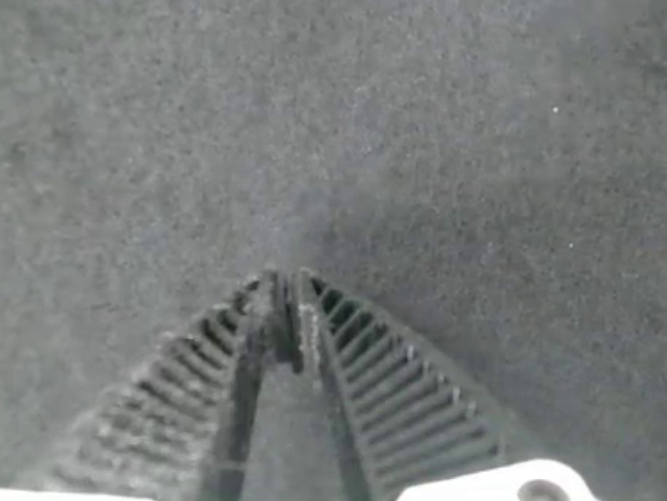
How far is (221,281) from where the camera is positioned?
0.440 ft

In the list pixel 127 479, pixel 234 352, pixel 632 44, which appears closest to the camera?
pixel 127 479

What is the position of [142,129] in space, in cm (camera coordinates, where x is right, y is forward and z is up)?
(-3.8, 13.2, 2.4)

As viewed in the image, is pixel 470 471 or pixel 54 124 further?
pixel 54 124

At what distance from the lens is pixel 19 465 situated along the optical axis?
0.450 feet

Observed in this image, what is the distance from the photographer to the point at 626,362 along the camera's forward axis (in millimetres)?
137

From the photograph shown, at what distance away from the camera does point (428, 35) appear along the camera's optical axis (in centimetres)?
13.1

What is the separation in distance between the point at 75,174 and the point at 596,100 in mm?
106

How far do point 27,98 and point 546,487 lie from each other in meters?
0.116

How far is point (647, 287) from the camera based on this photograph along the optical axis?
0.444 feet

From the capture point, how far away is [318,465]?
13.7cm

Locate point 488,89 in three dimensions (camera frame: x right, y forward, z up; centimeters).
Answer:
(3.1, 13.2, 3.2)

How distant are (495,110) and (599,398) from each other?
0.062 metres

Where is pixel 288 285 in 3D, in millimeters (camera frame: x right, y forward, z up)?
(-9, 133, -7)

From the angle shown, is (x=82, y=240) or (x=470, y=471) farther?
(x=82, y=240)

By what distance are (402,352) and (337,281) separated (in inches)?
1.32

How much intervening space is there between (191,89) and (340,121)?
0.100 ft

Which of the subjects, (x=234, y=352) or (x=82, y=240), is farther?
(x=82, y=240)

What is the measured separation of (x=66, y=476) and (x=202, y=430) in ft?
0.054

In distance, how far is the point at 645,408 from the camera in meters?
0.138

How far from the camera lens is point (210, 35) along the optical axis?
0.427ft

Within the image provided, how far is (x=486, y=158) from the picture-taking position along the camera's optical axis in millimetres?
133

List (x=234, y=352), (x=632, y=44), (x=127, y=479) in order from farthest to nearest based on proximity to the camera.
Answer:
(x=632, y=44) → (x=234, y=352) → (x=127, y=479)
